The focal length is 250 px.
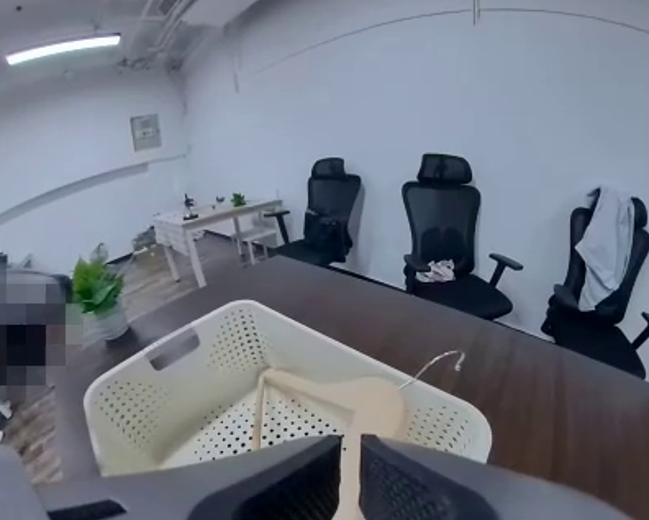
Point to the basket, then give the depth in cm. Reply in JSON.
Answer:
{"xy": [182, 351], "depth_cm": 29.9}

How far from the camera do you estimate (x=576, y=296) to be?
37.04 inches

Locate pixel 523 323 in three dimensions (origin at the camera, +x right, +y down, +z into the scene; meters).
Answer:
(1.364, 0.382, 1.340)

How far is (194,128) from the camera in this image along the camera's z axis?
12.591 feet

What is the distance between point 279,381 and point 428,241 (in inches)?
53.39

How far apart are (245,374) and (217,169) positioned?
384.4 centimetres

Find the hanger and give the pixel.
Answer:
(351, 399)

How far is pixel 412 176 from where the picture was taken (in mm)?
1733

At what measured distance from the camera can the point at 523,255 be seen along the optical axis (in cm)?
129.1

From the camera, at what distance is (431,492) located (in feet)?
0.168

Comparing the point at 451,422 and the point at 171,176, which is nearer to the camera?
the point at 451,422

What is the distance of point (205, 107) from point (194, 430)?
4337 mm

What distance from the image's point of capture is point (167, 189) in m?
4.029

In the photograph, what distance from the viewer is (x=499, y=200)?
1.347m

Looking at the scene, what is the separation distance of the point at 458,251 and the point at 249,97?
108.81 inches

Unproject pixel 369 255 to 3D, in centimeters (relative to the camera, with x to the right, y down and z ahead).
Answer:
(39.5, -5.0, 218.1)

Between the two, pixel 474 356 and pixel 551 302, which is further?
pixel 551 302

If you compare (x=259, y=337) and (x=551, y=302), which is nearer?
(x=259, y=337)

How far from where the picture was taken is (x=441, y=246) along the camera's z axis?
144.6 centimetres
